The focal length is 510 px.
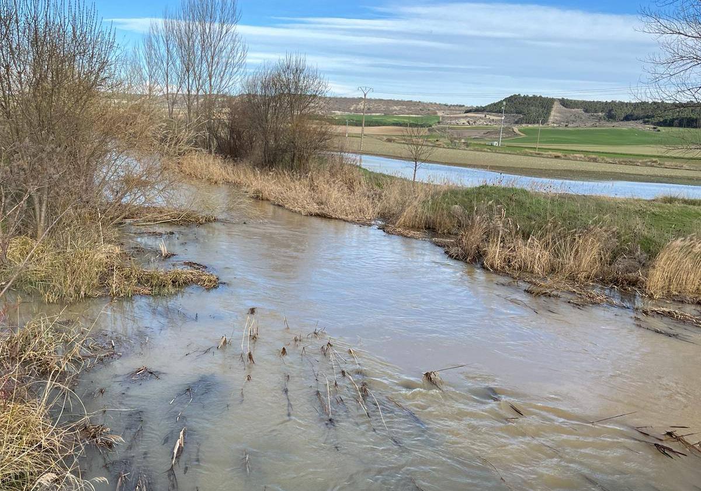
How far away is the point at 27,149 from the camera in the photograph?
8383 mm

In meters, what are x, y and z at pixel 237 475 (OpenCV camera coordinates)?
(-1.00, 2.04, 4.57)

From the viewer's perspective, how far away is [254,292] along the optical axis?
9828mm

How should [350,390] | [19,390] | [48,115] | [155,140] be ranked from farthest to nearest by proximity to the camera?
1. [155,140]
2. [48,115]
3. [350,390]
4. [19,390]

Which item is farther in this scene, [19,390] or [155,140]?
[155,140]

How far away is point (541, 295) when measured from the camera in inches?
435

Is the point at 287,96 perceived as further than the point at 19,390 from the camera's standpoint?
Yes

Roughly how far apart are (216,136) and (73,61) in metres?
18.9

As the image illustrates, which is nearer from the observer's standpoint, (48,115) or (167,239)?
(48,115)

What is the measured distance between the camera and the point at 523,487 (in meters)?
4.77

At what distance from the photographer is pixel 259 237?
14641 millimetres

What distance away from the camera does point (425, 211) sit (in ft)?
57.6

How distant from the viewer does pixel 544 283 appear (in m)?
11.5

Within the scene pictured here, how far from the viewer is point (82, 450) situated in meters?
4.49

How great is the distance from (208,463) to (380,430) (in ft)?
5.86

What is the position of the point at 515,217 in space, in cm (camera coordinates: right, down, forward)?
(476, -82, 1484)

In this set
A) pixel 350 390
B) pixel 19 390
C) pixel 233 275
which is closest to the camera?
pixel 19 390

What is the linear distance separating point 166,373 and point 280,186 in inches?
599

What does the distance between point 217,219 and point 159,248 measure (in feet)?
13.7

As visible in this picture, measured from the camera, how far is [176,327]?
7.88 m

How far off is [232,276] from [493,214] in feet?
26.7

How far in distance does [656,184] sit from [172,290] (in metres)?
41.2

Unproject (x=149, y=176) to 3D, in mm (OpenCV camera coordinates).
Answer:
(-4880, -1684, 12508)
